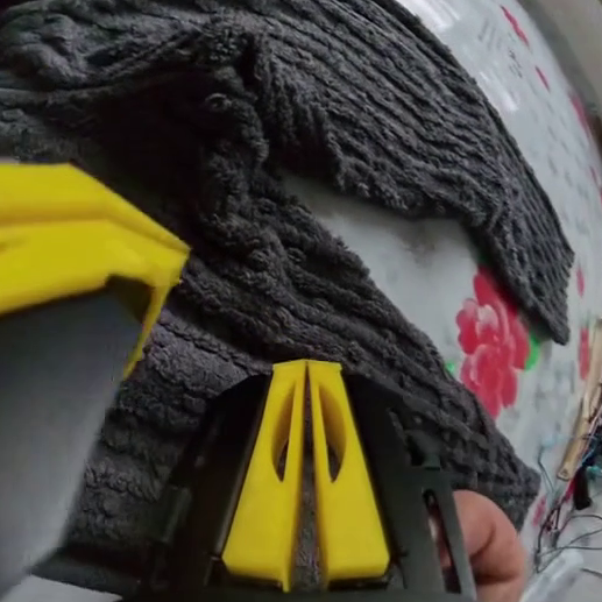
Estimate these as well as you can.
Question: Can you tell how far the point at column 190, row 405 is from the camera? Tell me briefly.
Answer: That's 6.9in.

Question: Depth to the point at column 225, row 281, please. Tell me briefly.
Answer: The camera is 7.6in from the point at column 225, row 281.

Question: How far from the camera would you say the point at column 162, row 444 is? Tell me briefly.
Answer: The point at column 162, row 444 sits about 6.7in away.

Question: What distance separates the point at column 287, row 238 from the camera? Tell me briefly.
Answer: The depth is 8.7in.

